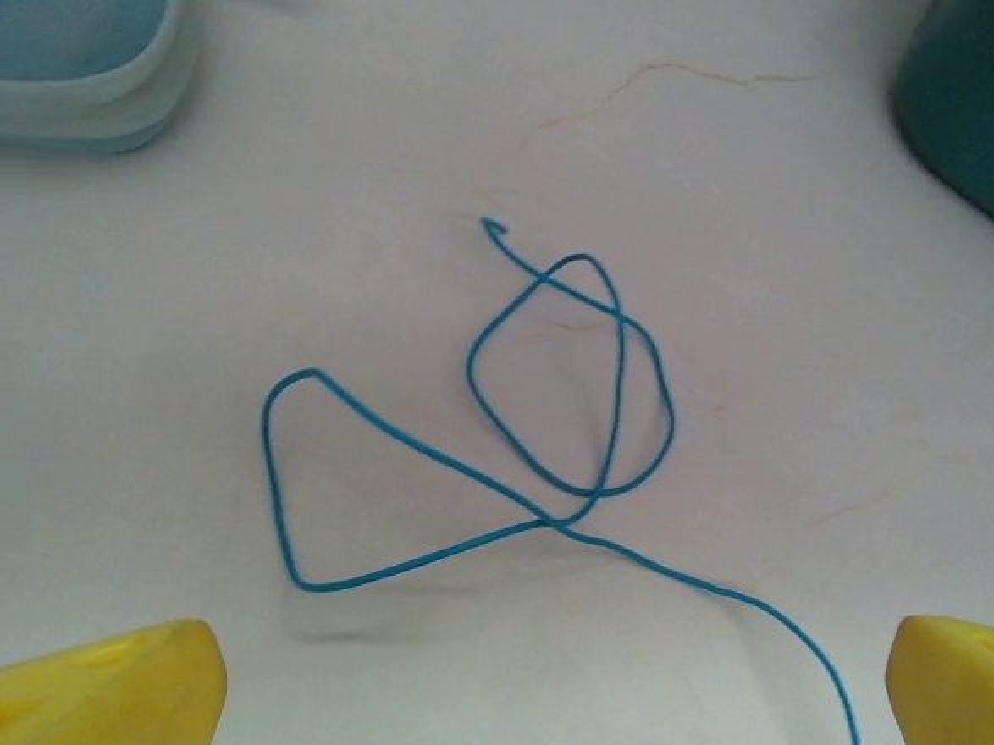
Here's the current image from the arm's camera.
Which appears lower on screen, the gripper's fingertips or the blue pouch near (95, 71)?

the gripper's fingertips

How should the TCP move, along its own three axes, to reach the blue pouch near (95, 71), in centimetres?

10 centimetres left, 8 centimetres up, 10 centimetres forward

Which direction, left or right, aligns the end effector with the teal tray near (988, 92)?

right

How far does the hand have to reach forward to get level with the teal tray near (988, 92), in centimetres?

~17 centimetres

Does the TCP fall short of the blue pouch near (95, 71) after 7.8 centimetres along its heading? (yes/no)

yes

